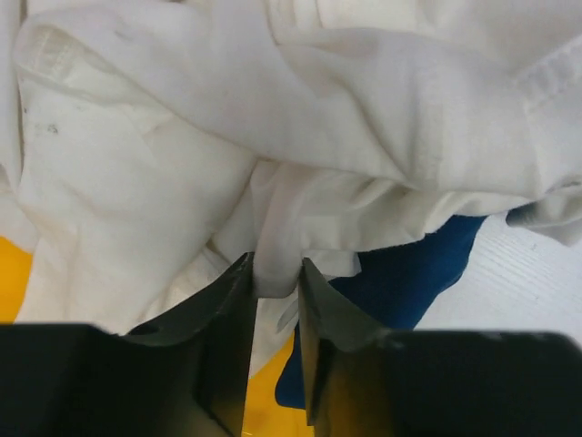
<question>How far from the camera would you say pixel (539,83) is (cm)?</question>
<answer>It's about 8 cm away.</answer>
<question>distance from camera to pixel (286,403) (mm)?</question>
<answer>178 mm.</answer>
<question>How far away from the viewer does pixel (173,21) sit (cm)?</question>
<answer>Its depth is about 10 cm.</answer>
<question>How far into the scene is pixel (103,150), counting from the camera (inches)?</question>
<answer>I'd estimate 5 in.</answer>
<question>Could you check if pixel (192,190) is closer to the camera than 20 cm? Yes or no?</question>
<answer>yes</answer>
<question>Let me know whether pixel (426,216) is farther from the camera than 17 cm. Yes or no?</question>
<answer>no</answer>
